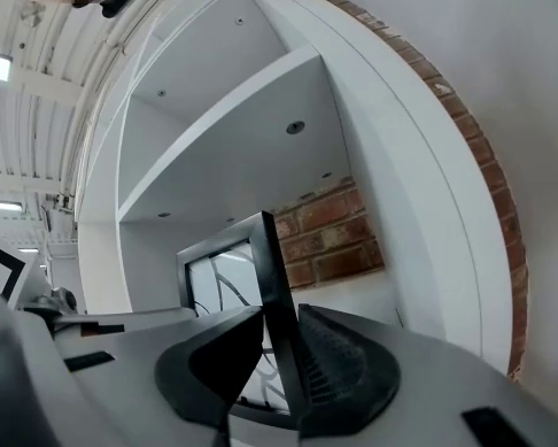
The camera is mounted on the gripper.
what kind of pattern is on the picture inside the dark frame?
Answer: it has dark curving lines on a pale background.
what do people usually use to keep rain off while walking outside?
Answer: an umbrella or a raincoat
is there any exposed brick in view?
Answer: yes, there is
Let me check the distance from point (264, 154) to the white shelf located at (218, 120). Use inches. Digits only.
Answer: 2.3
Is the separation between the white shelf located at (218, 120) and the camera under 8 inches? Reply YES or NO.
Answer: YES
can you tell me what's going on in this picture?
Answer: a gripper's jaws are at a dark picture frame in front of white shelving, with some brick wall and an industrial-looking ceiling in view.
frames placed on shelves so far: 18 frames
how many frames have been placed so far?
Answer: 18 frames have been placed so far.
